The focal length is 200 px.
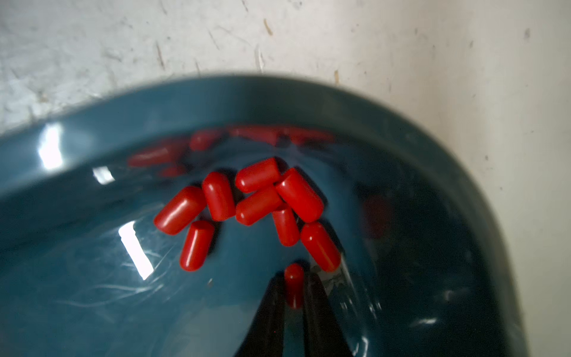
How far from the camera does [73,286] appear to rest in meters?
0.09

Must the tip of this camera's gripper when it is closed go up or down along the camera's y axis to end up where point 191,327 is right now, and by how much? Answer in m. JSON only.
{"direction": "down", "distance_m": 0.019}

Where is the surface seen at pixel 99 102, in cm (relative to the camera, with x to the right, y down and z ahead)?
(-7.1, -2.6, 7.5)

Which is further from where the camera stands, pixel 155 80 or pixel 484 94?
pixel 484 94

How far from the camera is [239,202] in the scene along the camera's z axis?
8.9 cm

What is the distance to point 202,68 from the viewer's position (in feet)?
0.27

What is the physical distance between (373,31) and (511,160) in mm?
120

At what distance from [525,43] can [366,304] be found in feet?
0.55

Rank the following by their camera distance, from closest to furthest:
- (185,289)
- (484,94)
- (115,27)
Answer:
1. (115,27)
2. (185,289)
3. (484,94)

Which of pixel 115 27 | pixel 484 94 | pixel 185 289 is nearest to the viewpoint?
pixel 115 27

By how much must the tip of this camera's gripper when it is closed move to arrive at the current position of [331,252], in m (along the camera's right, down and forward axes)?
(0.020, -0.017, 0.001)

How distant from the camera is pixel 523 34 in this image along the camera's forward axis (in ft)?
0.38

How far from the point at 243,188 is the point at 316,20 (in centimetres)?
7.6

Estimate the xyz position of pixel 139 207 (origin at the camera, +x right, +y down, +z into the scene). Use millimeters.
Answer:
(-64, 13, 86)

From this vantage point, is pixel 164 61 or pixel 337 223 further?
pixel 337 223

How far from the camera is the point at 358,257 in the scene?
0.10m

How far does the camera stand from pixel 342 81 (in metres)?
0.10

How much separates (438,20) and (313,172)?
98mm

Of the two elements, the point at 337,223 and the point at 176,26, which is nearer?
the point at 176,26

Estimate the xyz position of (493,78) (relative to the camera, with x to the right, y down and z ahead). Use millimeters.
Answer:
(119, -52, 115)

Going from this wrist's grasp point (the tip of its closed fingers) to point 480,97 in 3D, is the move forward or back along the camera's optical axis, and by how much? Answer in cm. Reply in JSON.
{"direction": "forward", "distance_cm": 2.0}

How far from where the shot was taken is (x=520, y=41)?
0.380 feet

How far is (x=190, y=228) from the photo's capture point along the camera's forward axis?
0.09 meters

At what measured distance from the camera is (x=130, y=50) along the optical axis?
0.07 m

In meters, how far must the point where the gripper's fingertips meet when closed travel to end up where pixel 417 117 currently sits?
0.11

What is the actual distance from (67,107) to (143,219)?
47 millimetres
